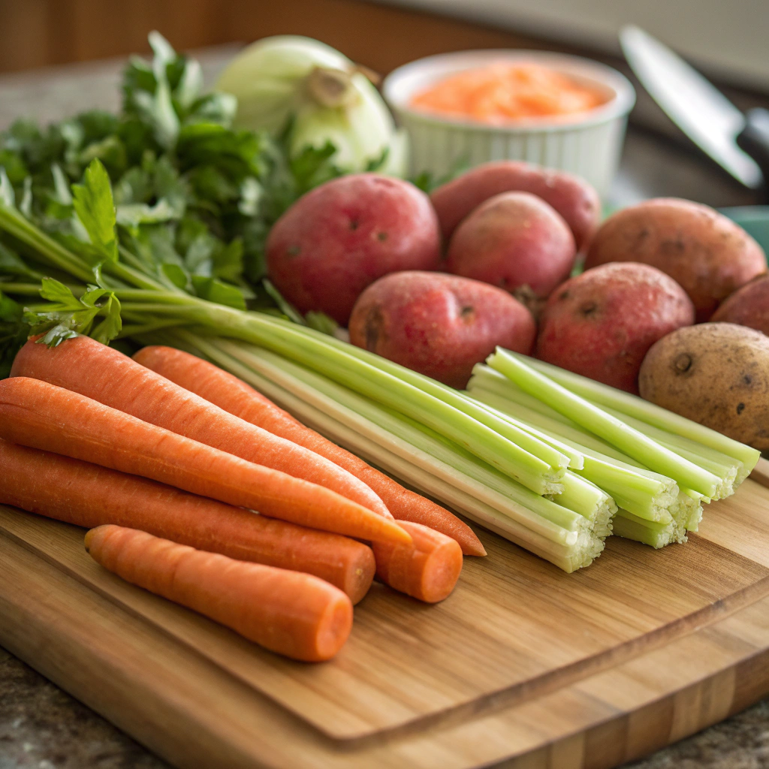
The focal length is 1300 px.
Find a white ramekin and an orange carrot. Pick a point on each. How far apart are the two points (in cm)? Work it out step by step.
White ramekin: at (516, 137), depth: about 70.8 cm
Orange carrot: at (180, 410), depth: about 49.3 cm
Offset across the image: about 20.7 cm
Depth offset = 70.8 - 49.3 = 21.5 cm
Straight-line distance = sqrt(offset across the image^2 + depth offset^2) = sqrt(20.7^2 + 21.5^2) = 29.8 cm
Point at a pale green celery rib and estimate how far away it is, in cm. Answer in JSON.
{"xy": [414, 473], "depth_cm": 49.6}
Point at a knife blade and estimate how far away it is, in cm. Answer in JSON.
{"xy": [691, 103], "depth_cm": 76.6}
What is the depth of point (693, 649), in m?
0.433
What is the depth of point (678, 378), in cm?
50.3
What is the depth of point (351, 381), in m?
0.520
